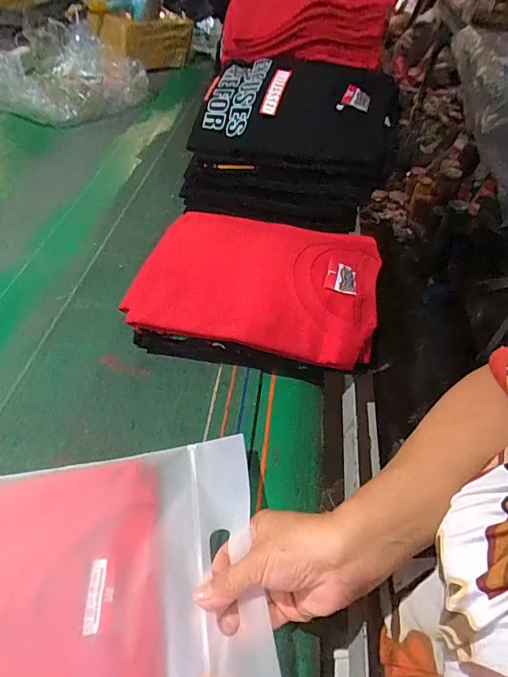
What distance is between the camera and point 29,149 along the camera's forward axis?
826 millimetres

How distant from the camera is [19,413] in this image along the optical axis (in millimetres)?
447

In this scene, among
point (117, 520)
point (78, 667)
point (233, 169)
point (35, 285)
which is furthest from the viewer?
point (233, 169)

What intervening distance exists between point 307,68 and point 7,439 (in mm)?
696

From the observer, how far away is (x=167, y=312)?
46.8 centimetres

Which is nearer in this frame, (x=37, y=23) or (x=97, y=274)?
(x=97, y=274)

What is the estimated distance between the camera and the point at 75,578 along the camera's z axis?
32.8cm

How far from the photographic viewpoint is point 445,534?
28.7 centimetres

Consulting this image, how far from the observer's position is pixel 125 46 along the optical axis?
105.8cm

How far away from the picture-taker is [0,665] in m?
0.293

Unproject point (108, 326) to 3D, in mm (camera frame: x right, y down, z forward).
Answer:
(-182, -15, 536)

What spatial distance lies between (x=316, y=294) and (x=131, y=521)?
294mm

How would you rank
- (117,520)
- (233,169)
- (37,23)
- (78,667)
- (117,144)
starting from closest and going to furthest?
(78,667), (117,520), (233,169), (117,144), (37,23)

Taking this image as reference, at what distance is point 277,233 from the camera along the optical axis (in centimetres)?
57.2

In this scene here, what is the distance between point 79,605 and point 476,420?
1.081 feet

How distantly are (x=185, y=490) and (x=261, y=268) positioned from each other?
0.268m

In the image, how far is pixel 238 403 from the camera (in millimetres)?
476

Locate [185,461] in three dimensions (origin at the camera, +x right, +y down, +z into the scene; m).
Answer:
(-0.064, 0.115, 0.401)

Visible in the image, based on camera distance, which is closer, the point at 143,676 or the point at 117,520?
the point at 143,676

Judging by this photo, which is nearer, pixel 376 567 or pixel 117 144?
pixel 376 567

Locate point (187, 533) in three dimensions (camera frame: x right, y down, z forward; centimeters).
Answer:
(-5.5, 16.1, 35.3)

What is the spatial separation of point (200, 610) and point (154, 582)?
1.63 inches

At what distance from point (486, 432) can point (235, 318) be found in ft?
0.853
